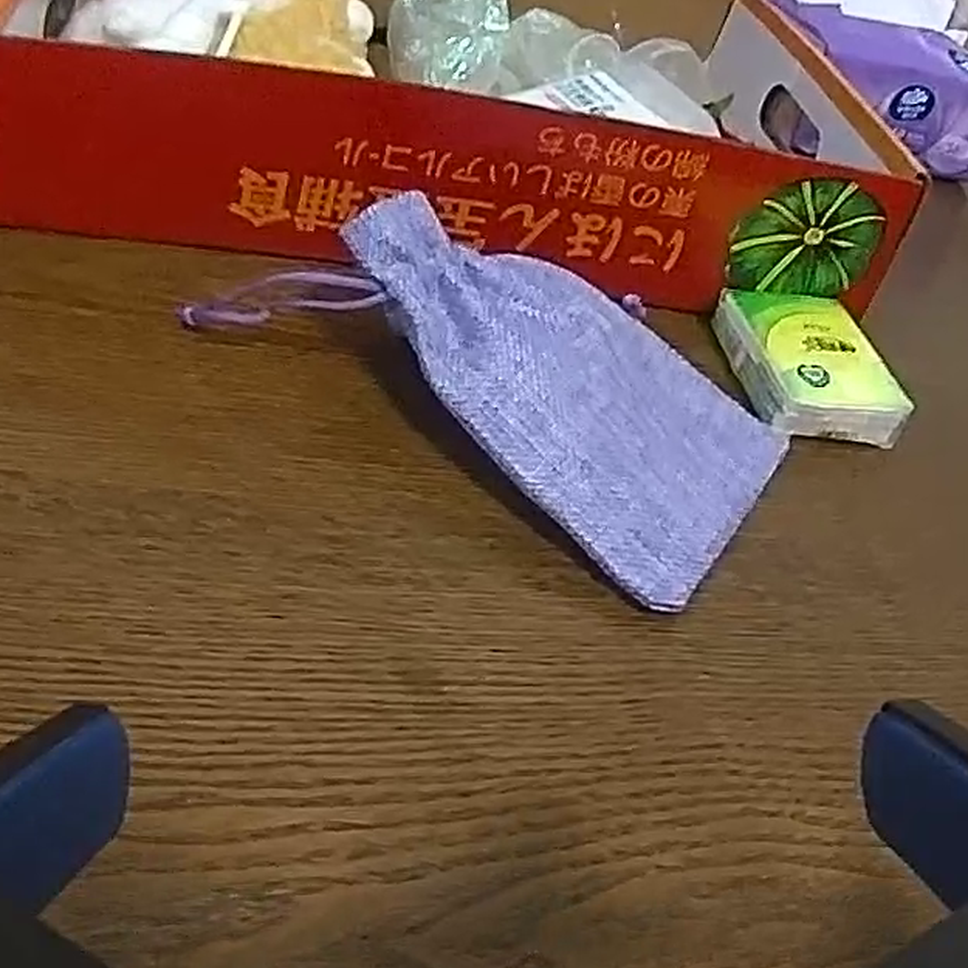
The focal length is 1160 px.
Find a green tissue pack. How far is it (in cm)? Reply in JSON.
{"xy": [804, 361], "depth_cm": 36.8}
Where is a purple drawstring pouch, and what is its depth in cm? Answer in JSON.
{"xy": [572, 397], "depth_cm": 30.1}
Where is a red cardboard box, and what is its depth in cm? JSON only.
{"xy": [90, 138], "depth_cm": 33.6}
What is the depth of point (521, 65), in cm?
46.2
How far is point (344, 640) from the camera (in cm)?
25.7
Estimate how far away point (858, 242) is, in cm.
39.8
